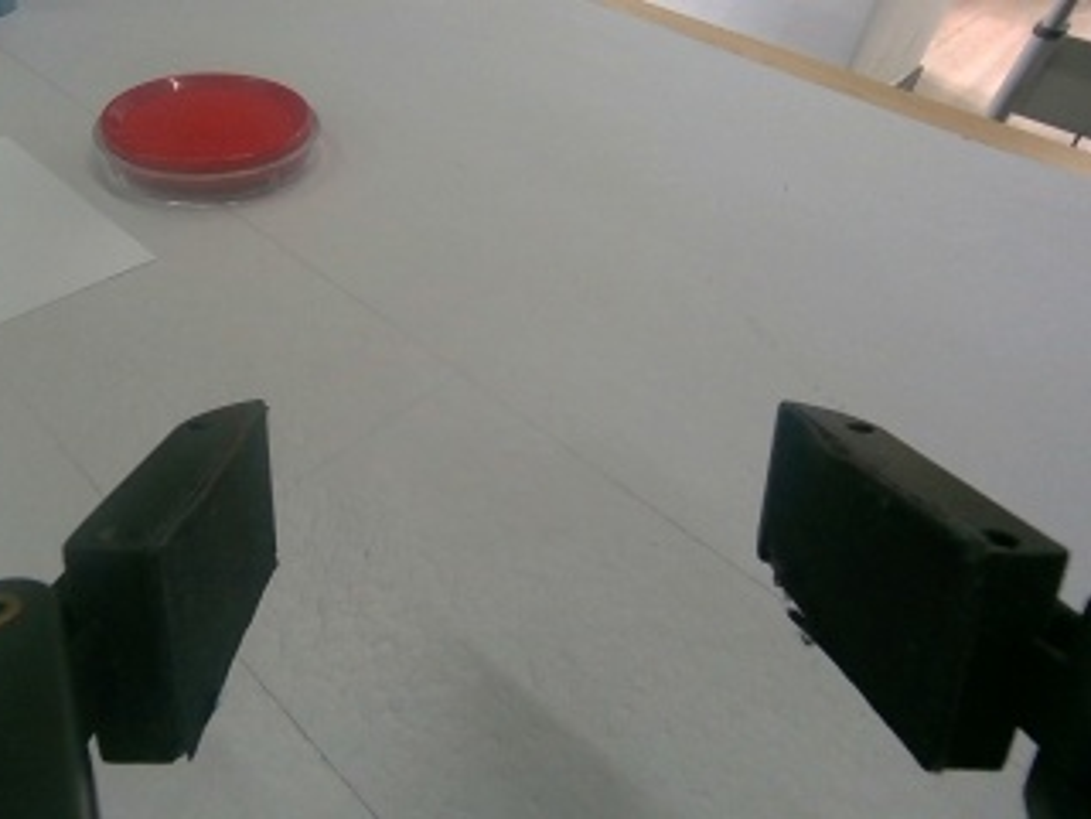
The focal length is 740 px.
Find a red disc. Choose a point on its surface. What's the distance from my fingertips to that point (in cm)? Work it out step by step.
Where the fingertips would meet: pixel (510, 452), depth: about 11.2 cm
Red disc: pixel (196, 124), depth: about 27.0 cm
Forward = object depth - fingertip depth = 27.0 - 11.2 = 15.8 cm
Right of the fingertips: about -10.2 cm
Down from the fingertips: about -11.0 cm
Distance = sqrt(forward^2 + right^2 + down^2) = sqrt(15.8^2 + (-10.2)^2 + (-11.0)^2) = 21.8 cm
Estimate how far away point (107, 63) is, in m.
0.332
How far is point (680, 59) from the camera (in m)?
0.384
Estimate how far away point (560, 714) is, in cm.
14.1
